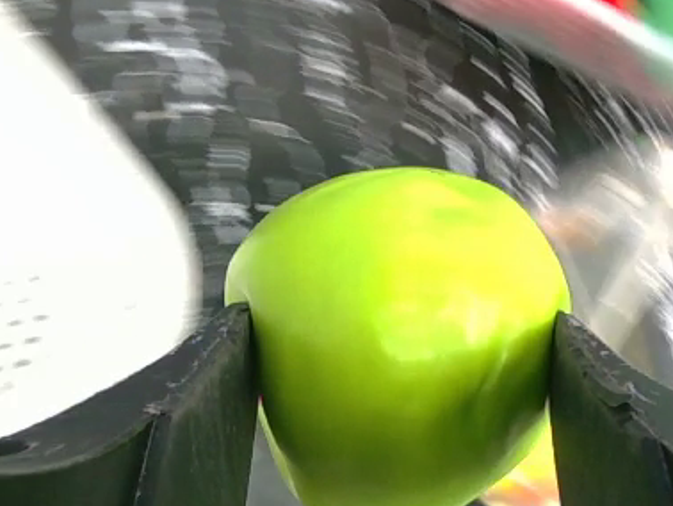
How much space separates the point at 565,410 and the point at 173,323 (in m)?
0.298

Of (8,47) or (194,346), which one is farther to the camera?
(8,47)

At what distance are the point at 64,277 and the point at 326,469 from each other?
28.7 centimetres

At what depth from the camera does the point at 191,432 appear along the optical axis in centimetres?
10.3

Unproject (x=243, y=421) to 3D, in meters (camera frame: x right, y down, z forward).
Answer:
(-0.017, 0.031, 0.131)

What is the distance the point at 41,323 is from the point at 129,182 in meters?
0.093

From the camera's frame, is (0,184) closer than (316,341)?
No

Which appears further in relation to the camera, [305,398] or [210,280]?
[210,280]

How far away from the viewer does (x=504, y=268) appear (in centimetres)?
12.9

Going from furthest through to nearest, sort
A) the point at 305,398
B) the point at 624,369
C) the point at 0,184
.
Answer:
the point at 0,184, the point at 305,398, the point at 624,369

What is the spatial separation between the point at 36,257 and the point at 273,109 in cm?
17.6

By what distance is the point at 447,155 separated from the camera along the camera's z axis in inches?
20.68

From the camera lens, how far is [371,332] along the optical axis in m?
0.122

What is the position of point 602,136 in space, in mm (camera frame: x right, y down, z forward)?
(244, -107, 611)

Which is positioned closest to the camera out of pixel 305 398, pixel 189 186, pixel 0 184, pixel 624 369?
pixel 624 369

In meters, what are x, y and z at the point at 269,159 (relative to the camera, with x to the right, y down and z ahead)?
(-0.042, -0.061, 0.459)

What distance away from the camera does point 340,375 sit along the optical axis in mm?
124

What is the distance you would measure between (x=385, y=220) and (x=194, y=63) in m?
0.360

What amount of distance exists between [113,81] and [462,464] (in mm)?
367

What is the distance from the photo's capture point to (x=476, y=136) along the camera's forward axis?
544mm

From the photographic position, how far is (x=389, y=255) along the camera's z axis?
0.413ft

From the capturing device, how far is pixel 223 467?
11.9 cm

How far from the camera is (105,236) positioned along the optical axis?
1.303 feet
